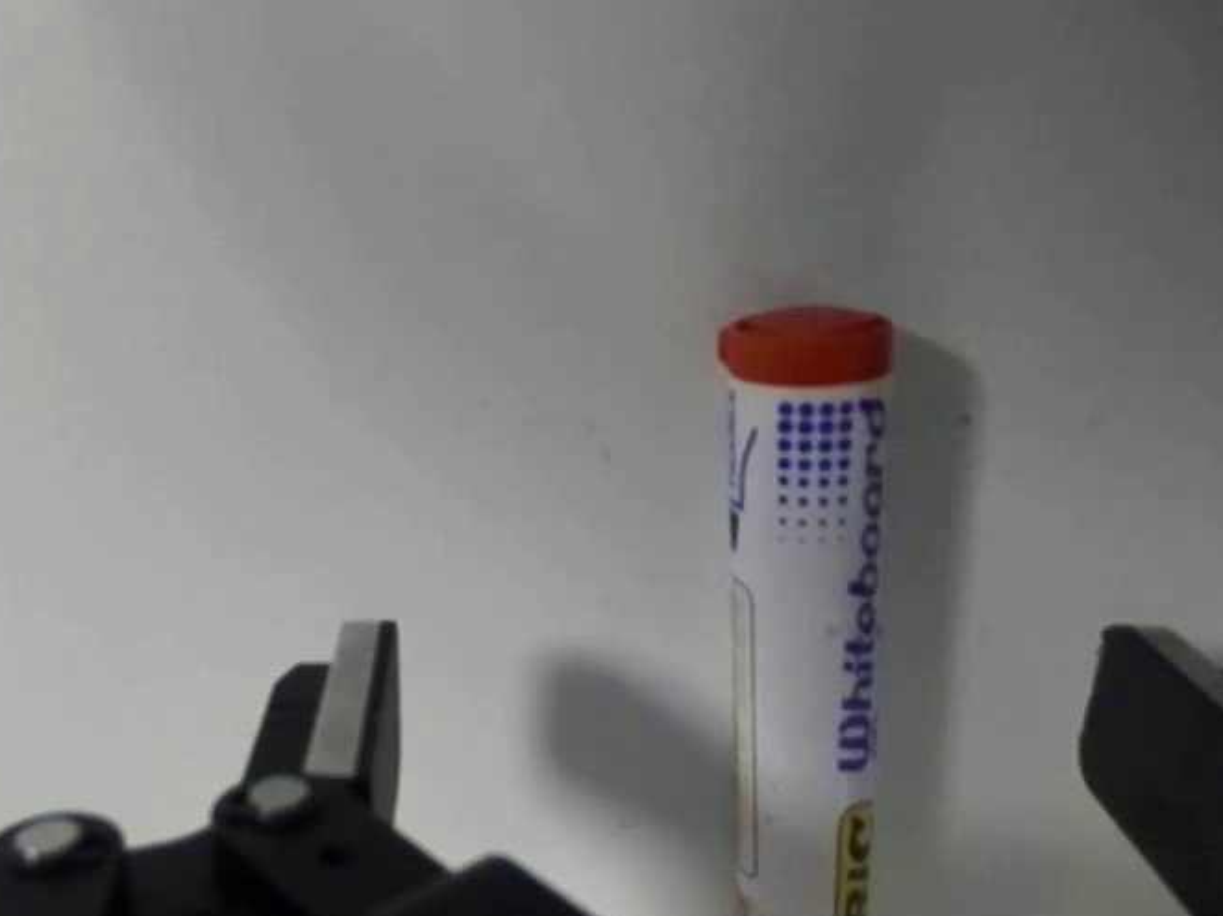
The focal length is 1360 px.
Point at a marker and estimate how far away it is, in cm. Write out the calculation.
Position in the image: (807, 354)
Edges: (731, 624), (879, 624)
Apparent size = 879 - 731 = 148 px
True size ~ 2.0 cm
Distance = focal length * true size / apparent size = 1360 * 2.0 / 148 = 18.4 cm
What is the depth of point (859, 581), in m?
0.183
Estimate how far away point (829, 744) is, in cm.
19.2
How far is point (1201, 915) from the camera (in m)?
0.141
